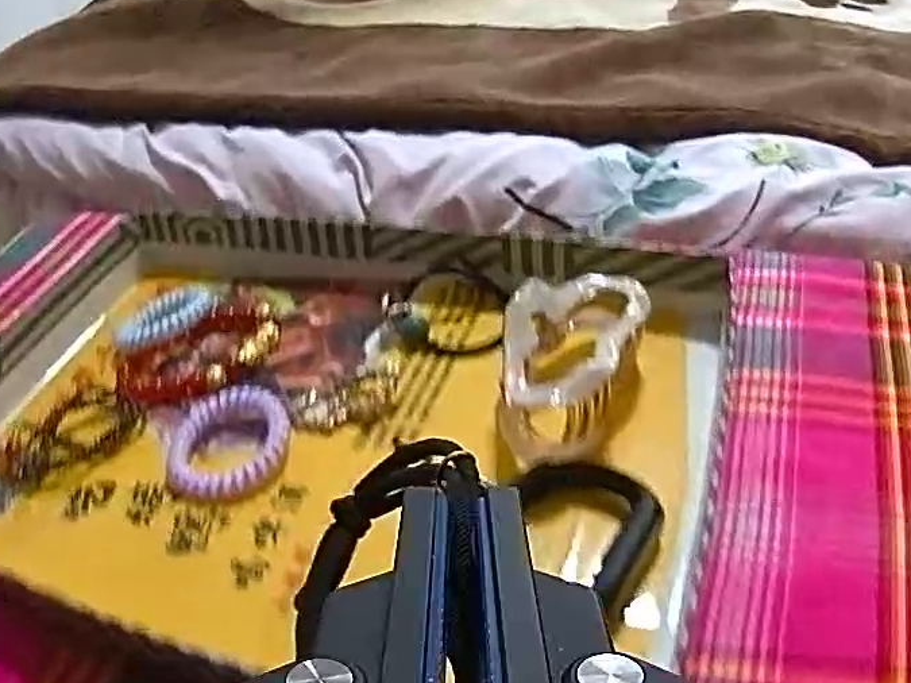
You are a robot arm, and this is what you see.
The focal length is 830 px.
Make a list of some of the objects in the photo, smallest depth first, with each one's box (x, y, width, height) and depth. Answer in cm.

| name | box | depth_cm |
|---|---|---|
| purple coil hair tie | [166, 385, 126, 117] | 33.1 |
| red bead bracelet | [116, 298, 163, 112] | 37.3 |

